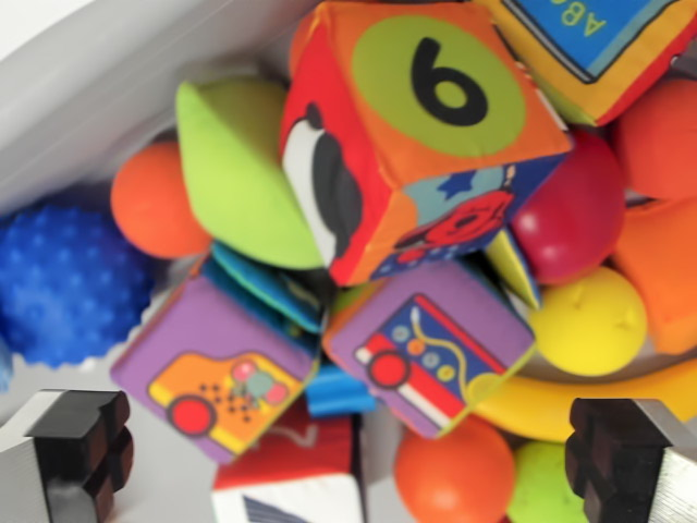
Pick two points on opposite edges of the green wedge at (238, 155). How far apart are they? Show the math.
Real span ≈ 8.7 cm
Endpoints: (222, 79), (262, 262)
Span in pixels = sqrt((262 - 222)^2 + (262 - 79)^2) = 187 px
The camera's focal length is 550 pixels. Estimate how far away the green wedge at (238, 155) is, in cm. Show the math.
Depth = focal length * real span / span in pixels = 550 * 8.7 / 187 = 25.6 cm
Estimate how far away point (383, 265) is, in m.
0.224
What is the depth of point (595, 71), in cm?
23.2
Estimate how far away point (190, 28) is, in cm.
21.2
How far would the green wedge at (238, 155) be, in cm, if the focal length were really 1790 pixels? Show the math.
Depth = focal length * real span / span in pixels = 1790 * 8.7 / 187 = 83.3 cm
